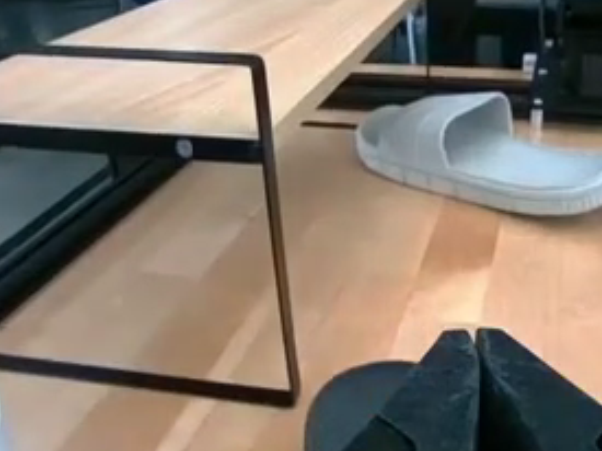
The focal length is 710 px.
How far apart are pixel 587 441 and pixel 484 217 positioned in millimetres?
481

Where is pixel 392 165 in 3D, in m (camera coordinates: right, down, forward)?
(0.079, -0.051, 0.597)

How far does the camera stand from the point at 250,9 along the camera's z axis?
0.539 metres

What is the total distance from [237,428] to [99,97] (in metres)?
0.176

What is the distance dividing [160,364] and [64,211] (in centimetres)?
19.6

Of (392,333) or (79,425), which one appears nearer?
(79,425)

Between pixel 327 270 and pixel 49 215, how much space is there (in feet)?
0.691

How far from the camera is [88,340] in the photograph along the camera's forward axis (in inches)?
17.30

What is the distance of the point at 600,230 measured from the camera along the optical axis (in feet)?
1.632

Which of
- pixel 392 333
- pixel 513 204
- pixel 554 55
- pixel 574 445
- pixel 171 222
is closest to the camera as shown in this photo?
pixel 574 445

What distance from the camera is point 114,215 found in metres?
0.578

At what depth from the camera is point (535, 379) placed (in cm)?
8.0

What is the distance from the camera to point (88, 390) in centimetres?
39.9

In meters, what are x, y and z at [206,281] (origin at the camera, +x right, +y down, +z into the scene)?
(-0.060, 0.037, 0.485)

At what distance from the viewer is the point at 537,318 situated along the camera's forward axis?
0.414m

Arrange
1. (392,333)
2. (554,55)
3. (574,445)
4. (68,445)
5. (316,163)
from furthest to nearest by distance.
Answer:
(554,55) > (316,163) > (392,333) > (68,445) > (574,445)

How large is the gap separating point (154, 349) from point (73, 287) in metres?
0.100

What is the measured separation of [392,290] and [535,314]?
0.092 m

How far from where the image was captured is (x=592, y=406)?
72mm

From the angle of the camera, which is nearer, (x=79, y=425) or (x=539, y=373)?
(x=539, y=373)

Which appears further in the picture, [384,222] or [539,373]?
[384,222]

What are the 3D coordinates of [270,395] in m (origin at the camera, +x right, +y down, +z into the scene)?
(-0.015, 0.089, 0.376)

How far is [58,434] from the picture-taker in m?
0.370
